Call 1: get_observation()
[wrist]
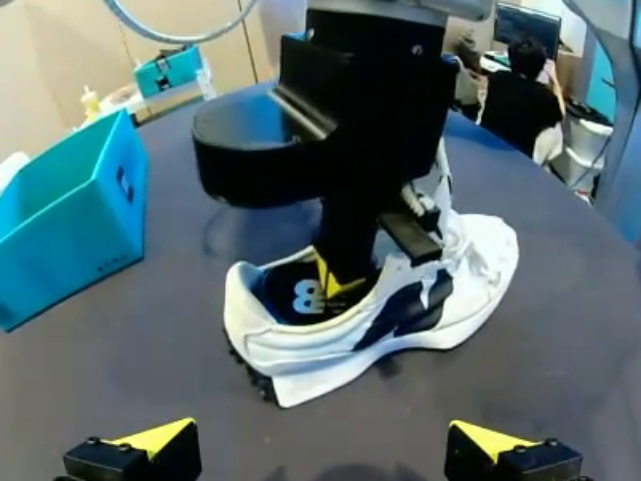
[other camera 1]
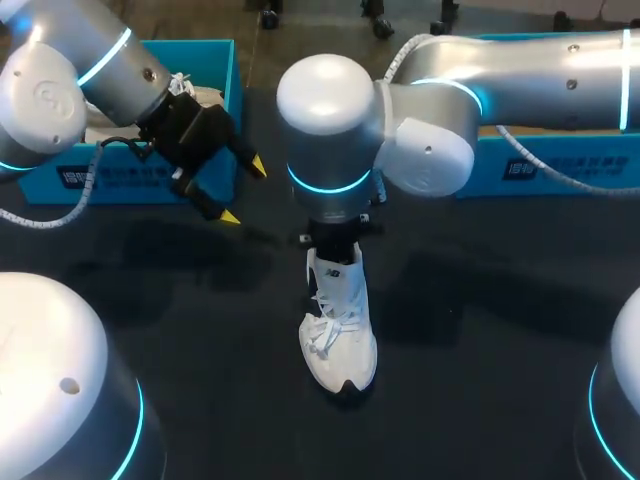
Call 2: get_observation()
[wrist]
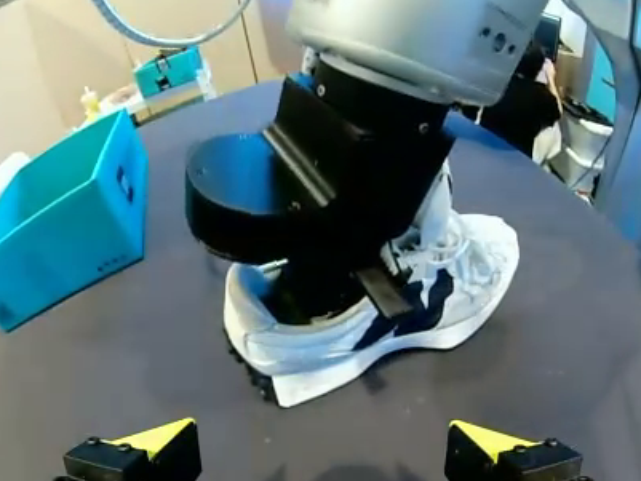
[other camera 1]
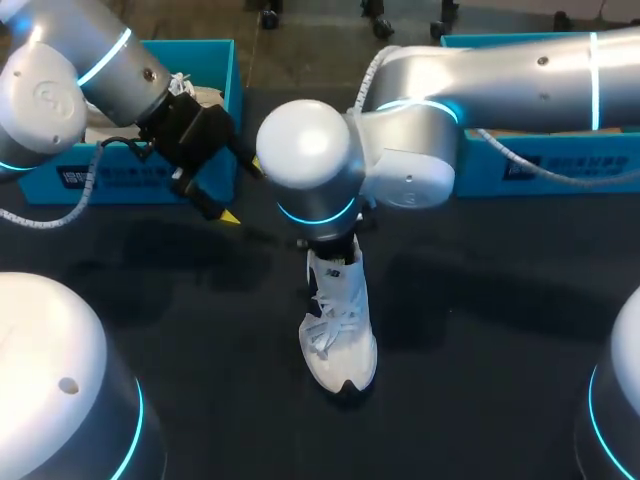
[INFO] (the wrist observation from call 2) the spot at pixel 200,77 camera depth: 58.1 inches.
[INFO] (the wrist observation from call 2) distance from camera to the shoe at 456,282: 10.2 inches.
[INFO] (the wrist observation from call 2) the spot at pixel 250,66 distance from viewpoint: 82.8 inches.
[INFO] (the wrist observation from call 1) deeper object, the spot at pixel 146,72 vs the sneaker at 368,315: The spot at pixel 146,72.
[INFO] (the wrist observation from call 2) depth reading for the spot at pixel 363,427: 9.3 inches.
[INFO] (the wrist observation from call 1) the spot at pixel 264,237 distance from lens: 16.4 inches.
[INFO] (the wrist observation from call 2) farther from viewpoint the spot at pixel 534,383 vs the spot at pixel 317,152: The spot at pixel 534,383.
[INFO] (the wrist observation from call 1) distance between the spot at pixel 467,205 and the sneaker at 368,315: 11.0 inches.
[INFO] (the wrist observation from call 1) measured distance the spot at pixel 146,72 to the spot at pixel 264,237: 58.2 inches.
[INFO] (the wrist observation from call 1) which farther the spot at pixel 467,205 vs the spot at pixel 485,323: The spot at pixel 467,205.
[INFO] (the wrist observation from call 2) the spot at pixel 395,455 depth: 8.5 inches.
